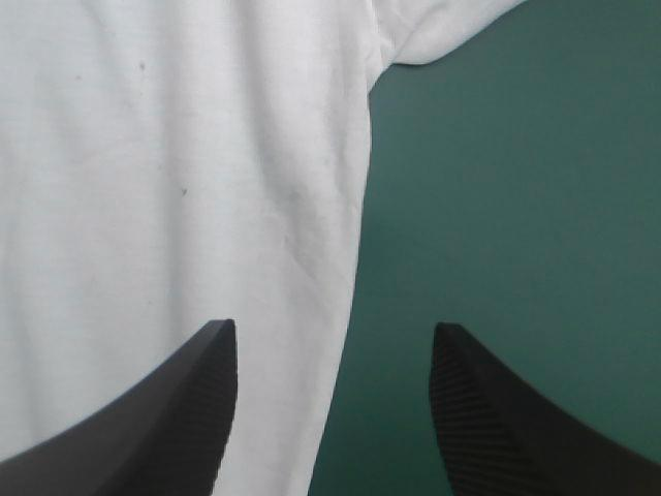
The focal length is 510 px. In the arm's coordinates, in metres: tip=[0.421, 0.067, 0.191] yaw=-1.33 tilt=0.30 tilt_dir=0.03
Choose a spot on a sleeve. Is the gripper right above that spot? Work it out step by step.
Sleeve: at (418, 30)
Spot straight below the gripper: (316, 279)
Gap right in the picture ~ 0.043 m
Gap up in the picture ~ 0.109 m
Picture right, in the arm's axes = (cos(yaw), sin(yaw)) = (cos(-1.33), sin(-1.33)) = (0.238, -0.971)
Picture up, in the arm's axes = (-sin(yaw), cos(yaw)) = (0.971, 0.238)
Move = gap right * picture right + gap up * picture up = 0.043 * (0.238, -0.971) + 0.109 * (0.971, 0.238) = (0.116, -0.016) m
New position = tip + move = (0.421, 0.067) + (0.116, -0.016) = (0.537, 0.051) m
Distance to move = sqrt(0.116**2 + (-0.016)**2) = 0.117 m
Lined up (within 0.02 m)? 0.117 >= 0.02, so no
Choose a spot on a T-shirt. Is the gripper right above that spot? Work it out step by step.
T-shirt: at (184, 138)
Spot straight below the gripper: (316, 279)
Gap right in the picture ~ -0.057 m
Gap up in the picture ~ 0.059 m
Picture right, in the arm's axes = (cos(yaw), sin(yaw)) = (cos(-1.33), sin(-1.33)) = (0.238, -0.971)
Picture up, in the arm's axes = (-sin(yaw), cos(yaw)) = (0.971, 0.238)
Move = gap right * picture right + gap up * picture up = -0.057 * (0.238, -0.971) + 0.059 * (0.971, 0.238) = (0.044, 0.069) m
New position = tip + move = (0.421, 0.067) + (0.044, 0.069) = (0.465, 0.136) m
Distance to move = sqrt(0.044**2 + 0.069**2) = 0.082 m
Lined up (within 0.02 m)? 0.082 >= 0.02, so no
